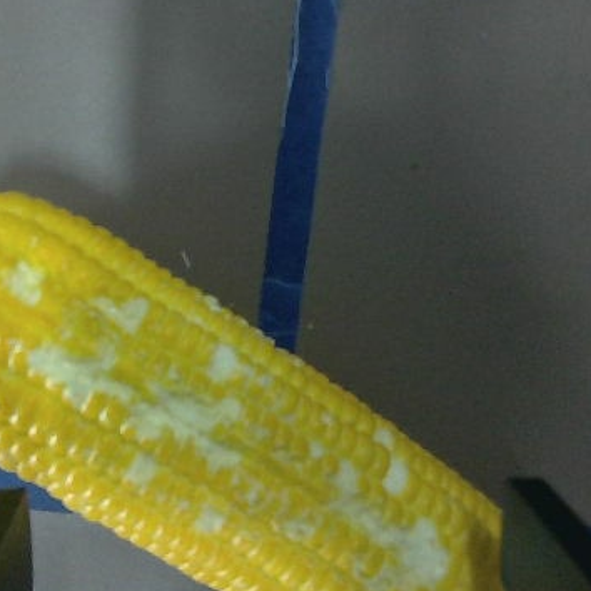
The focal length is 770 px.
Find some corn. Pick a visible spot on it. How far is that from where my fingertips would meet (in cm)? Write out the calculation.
Where the fingertips would meet: pixel (259, 501), depth ≈ 16.0 cm
Corn: pixel (196, 439), depth ≈ 14.6 cm
Ahead = object depth - fingertip depth = 14.6 - 16.0 = -1.4 cm
Right of the fingertips ≈ -1.3 cm
Down from the fingertips ≈ -1.7 cm
Distance = √(ahead² + right² + down²) = √((-1.4)² + (-1.3)² + (-1.7)²) = 2.6 cm
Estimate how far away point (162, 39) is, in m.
0.183
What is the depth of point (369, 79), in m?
0.184
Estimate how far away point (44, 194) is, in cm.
18.7
